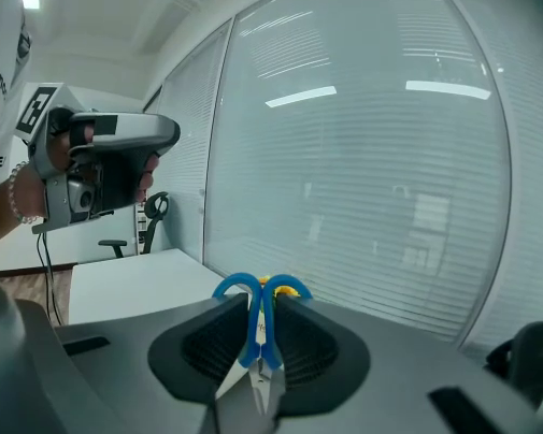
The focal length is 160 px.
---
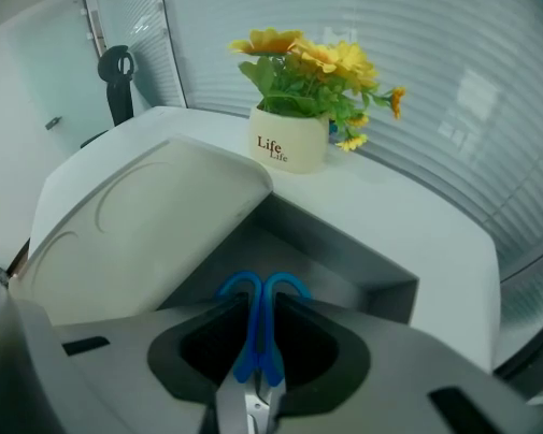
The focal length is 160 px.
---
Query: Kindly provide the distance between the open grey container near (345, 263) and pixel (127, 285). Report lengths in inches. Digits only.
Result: 5.8
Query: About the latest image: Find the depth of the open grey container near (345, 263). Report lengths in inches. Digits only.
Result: 4.7
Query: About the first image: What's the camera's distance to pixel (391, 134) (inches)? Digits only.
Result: 13.6
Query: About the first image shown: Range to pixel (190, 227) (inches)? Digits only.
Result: 33.6
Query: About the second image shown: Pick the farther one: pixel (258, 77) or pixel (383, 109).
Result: pixel (383, 109)
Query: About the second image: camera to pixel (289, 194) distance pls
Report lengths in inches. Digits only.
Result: 8.0
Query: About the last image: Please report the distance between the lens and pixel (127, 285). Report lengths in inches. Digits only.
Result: 2.7
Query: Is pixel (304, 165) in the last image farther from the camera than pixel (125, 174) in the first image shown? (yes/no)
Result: yes
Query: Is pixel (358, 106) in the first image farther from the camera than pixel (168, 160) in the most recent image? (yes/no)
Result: yes
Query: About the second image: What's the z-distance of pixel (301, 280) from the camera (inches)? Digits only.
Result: 5.2
